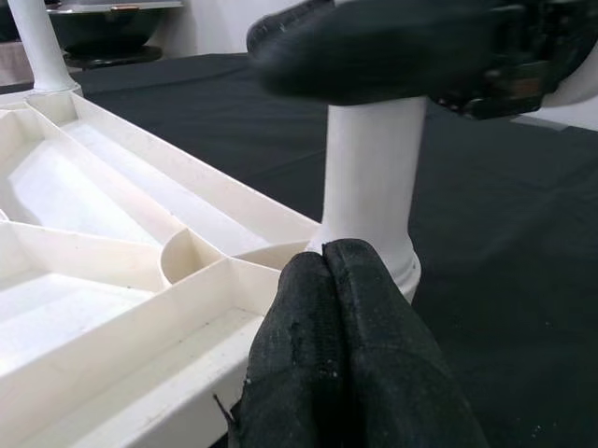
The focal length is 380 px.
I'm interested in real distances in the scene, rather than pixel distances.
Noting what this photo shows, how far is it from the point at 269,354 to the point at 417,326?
25 mm

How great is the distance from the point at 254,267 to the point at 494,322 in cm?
11.9

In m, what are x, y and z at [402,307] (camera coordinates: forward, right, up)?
(0.067, 0.018, -0.015)

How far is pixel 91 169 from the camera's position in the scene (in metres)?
0.283

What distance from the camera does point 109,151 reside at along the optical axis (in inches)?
12.94

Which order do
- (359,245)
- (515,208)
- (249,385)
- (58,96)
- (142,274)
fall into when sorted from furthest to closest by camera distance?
(58,96), (515,208), (142,274), (359,245), (249,385)

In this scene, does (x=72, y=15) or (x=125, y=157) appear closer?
(x=125, y=157)

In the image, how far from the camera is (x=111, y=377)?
133mm

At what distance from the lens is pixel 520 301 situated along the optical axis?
19.3 centimetres

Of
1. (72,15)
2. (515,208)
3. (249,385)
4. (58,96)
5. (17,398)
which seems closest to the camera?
(249,385)

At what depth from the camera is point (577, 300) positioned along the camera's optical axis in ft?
0.638

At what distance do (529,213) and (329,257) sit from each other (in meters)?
0.243

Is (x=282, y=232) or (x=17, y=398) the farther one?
(x=282, y=232)

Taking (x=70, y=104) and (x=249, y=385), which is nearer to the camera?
(x=249, y=385)

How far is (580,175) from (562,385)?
254mm

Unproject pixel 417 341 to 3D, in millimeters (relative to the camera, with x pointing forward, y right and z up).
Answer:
(60, 19, -19)

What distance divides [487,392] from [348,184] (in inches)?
4.05

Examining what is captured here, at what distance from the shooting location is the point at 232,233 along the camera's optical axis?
0.223m

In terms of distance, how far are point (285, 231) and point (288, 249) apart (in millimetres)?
30

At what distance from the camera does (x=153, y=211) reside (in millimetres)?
222

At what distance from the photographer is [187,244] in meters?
0.180

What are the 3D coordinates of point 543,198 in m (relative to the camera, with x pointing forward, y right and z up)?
(0.291, 0.189, 0.020)

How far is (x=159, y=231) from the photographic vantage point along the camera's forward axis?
222mm
